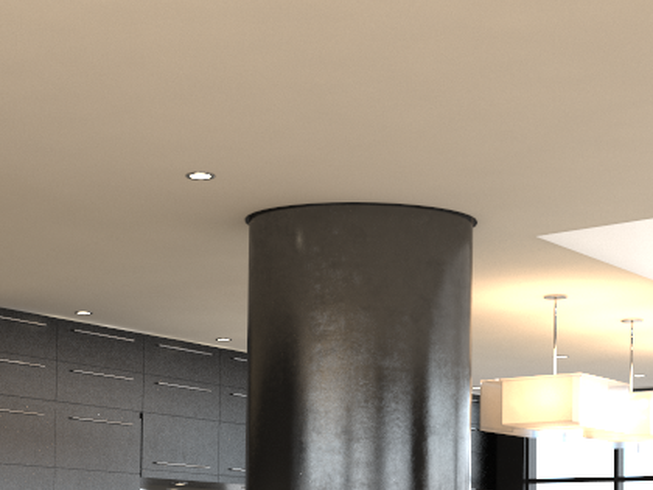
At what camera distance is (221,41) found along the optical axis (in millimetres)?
3699

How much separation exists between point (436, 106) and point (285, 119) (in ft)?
1.50

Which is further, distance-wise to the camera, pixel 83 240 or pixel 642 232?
pixel 642 232

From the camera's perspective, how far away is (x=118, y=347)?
818 cm

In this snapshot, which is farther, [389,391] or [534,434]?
[534,434]

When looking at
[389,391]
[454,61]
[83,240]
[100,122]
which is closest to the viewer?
[454,61]

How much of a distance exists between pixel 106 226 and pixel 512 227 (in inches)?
64.8

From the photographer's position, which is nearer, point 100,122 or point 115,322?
point 100,122

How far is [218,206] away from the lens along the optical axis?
5.37 metres

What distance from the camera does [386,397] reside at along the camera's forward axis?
17.0ft

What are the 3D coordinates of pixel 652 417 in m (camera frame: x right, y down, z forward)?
(1.72, 0.92, 7.44)

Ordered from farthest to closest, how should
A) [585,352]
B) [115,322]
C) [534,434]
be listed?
[585,352], [115,322], [534,434]

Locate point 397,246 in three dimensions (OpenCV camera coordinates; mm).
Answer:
(264, 12, 5329)

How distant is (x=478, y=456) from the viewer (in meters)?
11.4

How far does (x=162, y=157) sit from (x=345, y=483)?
1.39 metres

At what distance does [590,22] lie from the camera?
11.9 feet

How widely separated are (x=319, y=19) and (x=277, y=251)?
1.89 metres

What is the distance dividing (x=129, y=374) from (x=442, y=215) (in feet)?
10.9

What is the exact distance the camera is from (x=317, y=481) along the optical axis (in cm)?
512

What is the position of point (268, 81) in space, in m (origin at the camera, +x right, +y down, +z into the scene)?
(-0.17, -0.45, 4.01)

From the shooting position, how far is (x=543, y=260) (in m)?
6.36

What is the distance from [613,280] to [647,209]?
1401mm

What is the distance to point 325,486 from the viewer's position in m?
5.11
